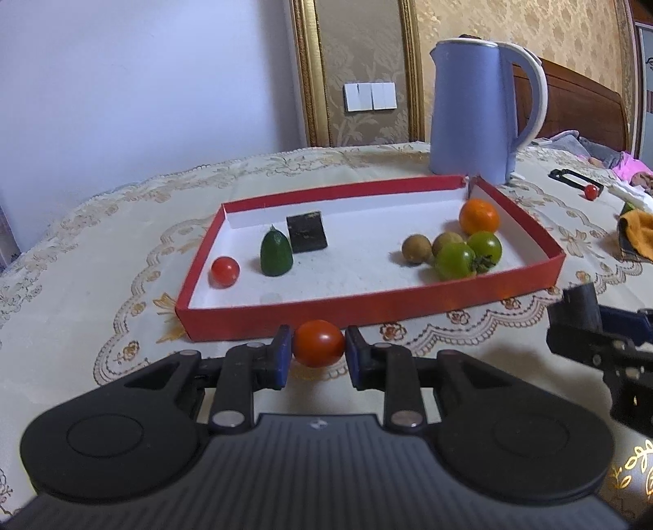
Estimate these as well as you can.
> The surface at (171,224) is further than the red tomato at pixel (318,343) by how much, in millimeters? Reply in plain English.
With the red tomato at pixel (318,343) set to zero depth, the surface at (171,224) sits at 269 mm.
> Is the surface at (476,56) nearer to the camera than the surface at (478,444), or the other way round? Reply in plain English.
In the comparison between the surface at (478,444) and the surface at (476,56), the closer to the camera is the surface at (478,444).
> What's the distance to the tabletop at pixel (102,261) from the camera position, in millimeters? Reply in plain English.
Seen from the camera, the tabletop at pixel (102,261) lies at a depth of 336 mm.
